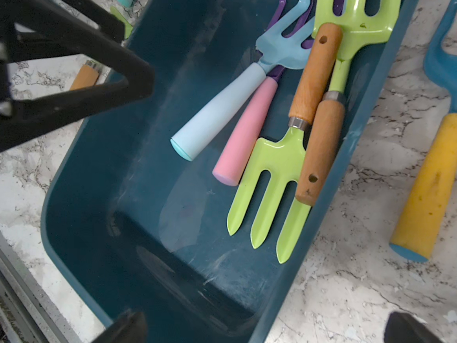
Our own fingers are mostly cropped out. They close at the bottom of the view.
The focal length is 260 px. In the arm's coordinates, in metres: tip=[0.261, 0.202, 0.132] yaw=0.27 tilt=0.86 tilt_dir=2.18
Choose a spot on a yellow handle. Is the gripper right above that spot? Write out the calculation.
Yellow handle: at (450, 130)
Going straight down, the gripper lands at: (316, 303)
Gap right in the image ≈ 0.105 m
Gap up in the image ≈ 0.110 m
Image right, in the arm's axes = (cos(yaw), sin(yaw)) = (cos(0.27), sin(0.27)) = (0.964, 0.267)
Image up, in the arm's axes = (-sin(yaw), cos(yaw)) = (-0.267, 0.964)
Move = gap right × image right + gap up × image up = 0.105 × (0.964, 0.267) + 0.110 × (-0.267, 0.964) = (0.072, 0.134) m
Target = tip + move = (0.261, 0.202) + (0.072, 0.134) = (0.333, 0.336) m
Length of the move = √(0.072² + 0.134²) = 0.152 m
Lined up (within 0.02 m)? 0.152 ≥ 0.02, so no
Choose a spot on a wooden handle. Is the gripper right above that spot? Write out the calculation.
Wooden handle: at (325, 47)
Going straight down, the gripper lands at: (316, 303)
Gap right in the image ≈ 0.027 m
Gap up in the image ≈ 0.181 m
Image right, in the arm's axes = (cos(yaw), sin(yaw)) = (cos(0.27), sin(0.27)) = (0.964, 0.267)
Image up, in the arm's axes = (-sin(yaw), cos(yaw)) = (-0.267, 0.964)
Move = gap right × image right + gap up × image up = 0.027 × (0.964, 0.267) + 0.181 × (-0.267, 0.964) = (-0.022, 0.182) m
Target = tip + move = (0.261, 0.202) + (-0.022, 0.182) = (0.239, 0.384) m
Length of the move = √((-0.022)² + 0.182²) = 0.183 m
Lined up (within 0.02 m)? 0.183 ≥ 0.02, so no
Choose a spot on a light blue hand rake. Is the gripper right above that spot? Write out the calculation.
Light blue hand rake: at (229, 106)
Going straight down, the gripper lands at: (316, 303)
Gap right in the image ≈ -0.054 m
Gap up in the image ≈ 0.145 m
Image right, in the arm's axes = (cos(yaw), sin(yaw)) = (cos(0.27), sin(0.27)) = (0.964, 0.267)
Image up, in the arm's axes = (-sin(yaw), cos(yaw)) = (-0.267, 0.964)
Move = gap right × image right + gap up × image up = -0.054 × (0.964, 0.267) + 0.145 × (-0.267, 0.964) = (-0.091, 0.125) m
Target = tip + move = (0.261, 0.202) + (-0.091, 0.125) = (0.170, 0.327) m
Length of the move = √((-0.091)² + 0.125²) = 0.155 m
Lined up (within 0.02 m)? 0.155 ≥ 0.02, so no
